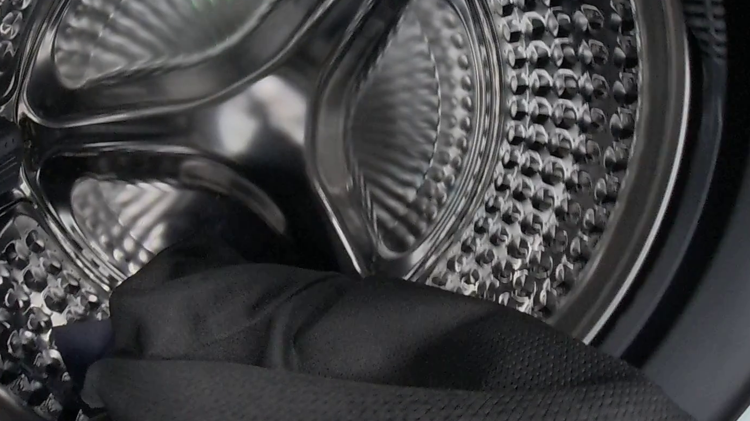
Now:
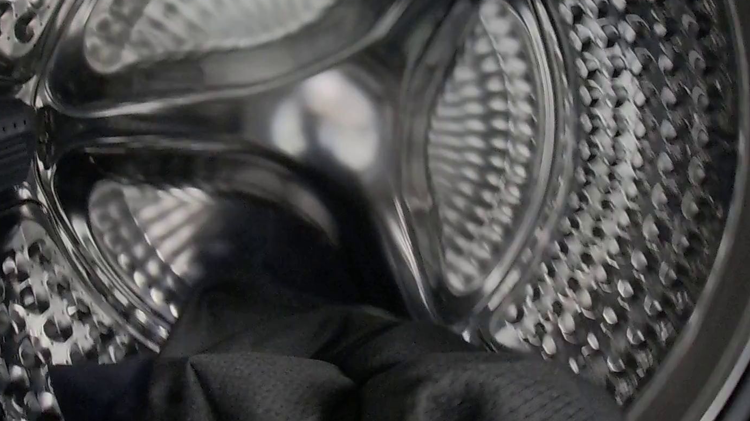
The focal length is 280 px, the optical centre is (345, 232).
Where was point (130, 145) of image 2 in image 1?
[101, 149]
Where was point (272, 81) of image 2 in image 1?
[213, 92]
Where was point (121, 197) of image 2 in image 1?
[97, 189]
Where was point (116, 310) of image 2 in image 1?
[100, 282]
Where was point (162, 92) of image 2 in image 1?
[122, 105]
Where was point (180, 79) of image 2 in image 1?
[137, 92]
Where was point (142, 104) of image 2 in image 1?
[107, 116]
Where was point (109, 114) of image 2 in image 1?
[81, 124]
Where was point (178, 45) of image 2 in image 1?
[134, 60]
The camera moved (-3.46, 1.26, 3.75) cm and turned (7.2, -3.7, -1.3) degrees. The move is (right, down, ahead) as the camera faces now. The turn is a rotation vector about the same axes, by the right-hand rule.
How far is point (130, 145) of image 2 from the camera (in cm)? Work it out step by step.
In image 1: (101, 149)
Lens distortion: too large to triangulate
Depth: about 16.7 cm
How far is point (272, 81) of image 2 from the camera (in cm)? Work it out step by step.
In image 1: (213, 92)
Lens distortion: too large to triangulate
Depth: about 15.5 cm
